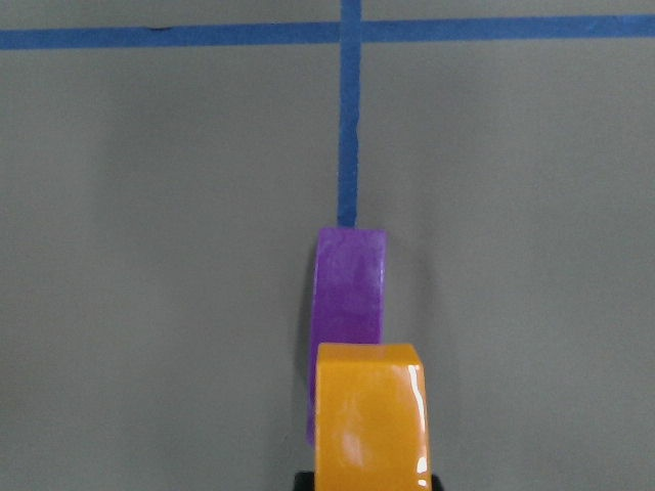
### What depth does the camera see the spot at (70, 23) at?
It's roughly 23.8cm from the lens.

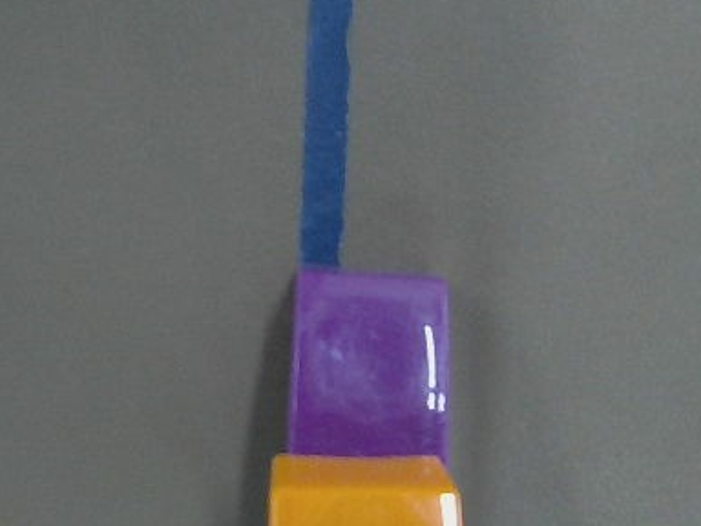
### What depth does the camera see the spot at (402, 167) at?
It's roughly 19.0cm from the lens.

